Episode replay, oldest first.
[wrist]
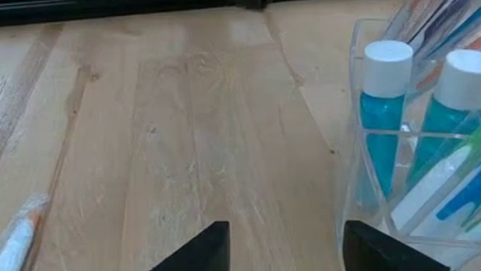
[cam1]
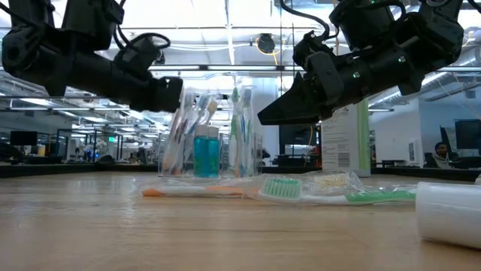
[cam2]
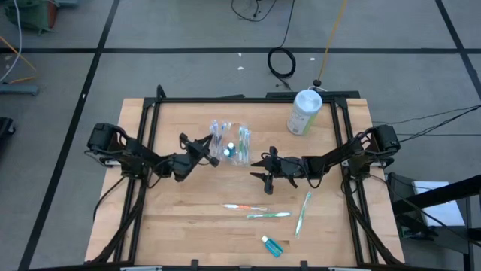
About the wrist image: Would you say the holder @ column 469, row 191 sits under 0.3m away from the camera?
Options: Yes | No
Yes
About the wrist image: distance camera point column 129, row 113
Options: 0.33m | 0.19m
0.33m
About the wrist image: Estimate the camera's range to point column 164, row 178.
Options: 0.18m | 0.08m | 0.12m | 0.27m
0.27m
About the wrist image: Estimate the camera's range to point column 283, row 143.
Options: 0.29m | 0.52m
0.29m
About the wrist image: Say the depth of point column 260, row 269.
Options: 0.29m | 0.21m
0.21m
